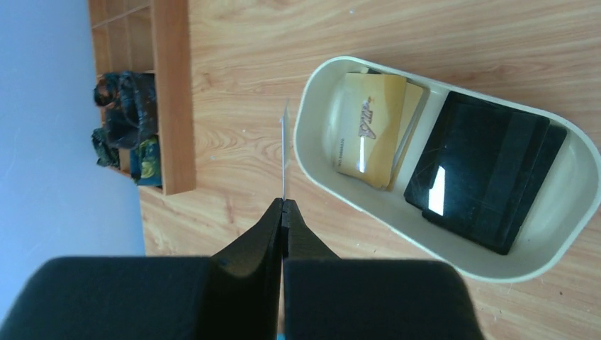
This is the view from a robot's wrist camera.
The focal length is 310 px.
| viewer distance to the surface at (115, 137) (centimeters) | 43.7 |
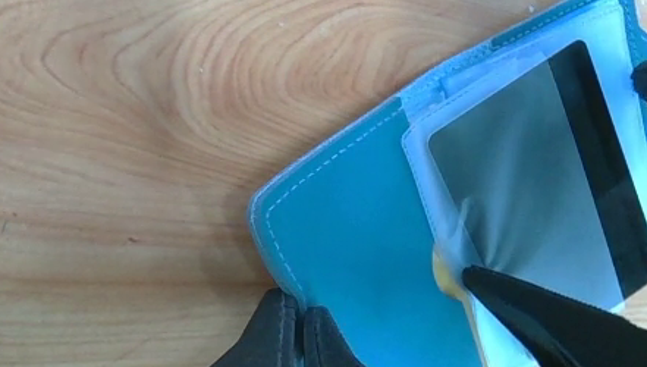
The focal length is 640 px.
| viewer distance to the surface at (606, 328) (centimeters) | 12.9 |
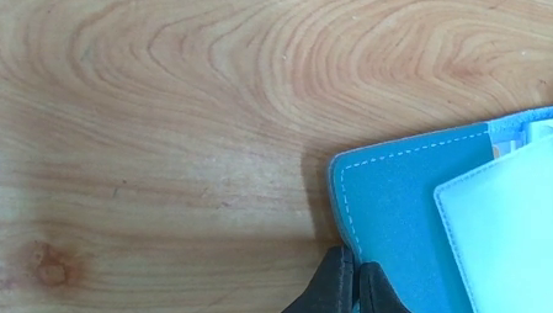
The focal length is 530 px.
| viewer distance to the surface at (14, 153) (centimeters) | 12.2 |
